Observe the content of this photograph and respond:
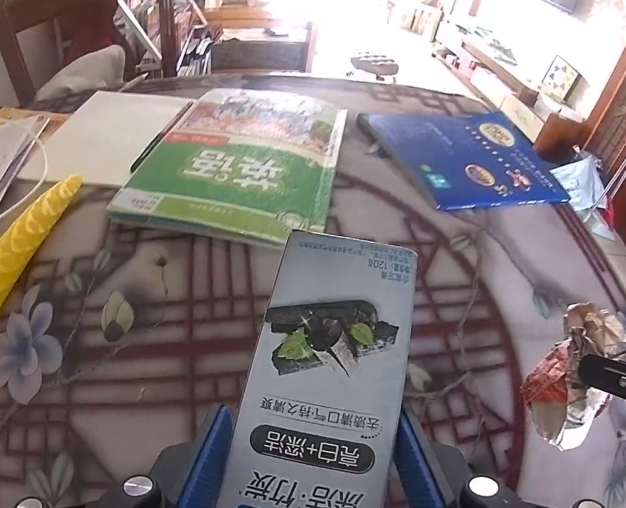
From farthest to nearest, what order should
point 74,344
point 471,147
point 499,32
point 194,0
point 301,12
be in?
point 499,32
point 301,12
point 194,0
point 471,147
point 74,344

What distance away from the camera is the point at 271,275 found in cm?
28.2

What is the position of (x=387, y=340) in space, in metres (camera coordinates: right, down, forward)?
(0.023, 0.027, 0.116)

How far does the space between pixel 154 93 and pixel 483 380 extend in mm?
514

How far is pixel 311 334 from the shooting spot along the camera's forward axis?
0.386 ft

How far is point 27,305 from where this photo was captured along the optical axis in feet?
0.768

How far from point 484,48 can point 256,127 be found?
312.1 centimetres

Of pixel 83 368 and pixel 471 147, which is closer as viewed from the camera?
pixel 83 368

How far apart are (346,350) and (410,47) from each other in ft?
13.379

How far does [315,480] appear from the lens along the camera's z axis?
9.2 cm

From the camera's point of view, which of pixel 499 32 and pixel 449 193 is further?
pixel 499 32

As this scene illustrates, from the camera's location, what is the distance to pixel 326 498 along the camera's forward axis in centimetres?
9.0

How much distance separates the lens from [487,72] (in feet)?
8.400

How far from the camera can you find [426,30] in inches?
148.48

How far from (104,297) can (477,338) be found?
0.922 ft

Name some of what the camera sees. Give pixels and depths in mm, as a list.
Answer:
- green book [243, 167]: 345 mm
- toothpaste box [311, 429]: 101 mm
- table [523, 289]: 314 mm

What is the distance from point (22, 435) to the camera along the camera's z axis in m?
0.172

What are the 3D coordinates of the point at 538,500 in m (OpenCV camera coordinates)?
(0.156, 0.159, 0.186)
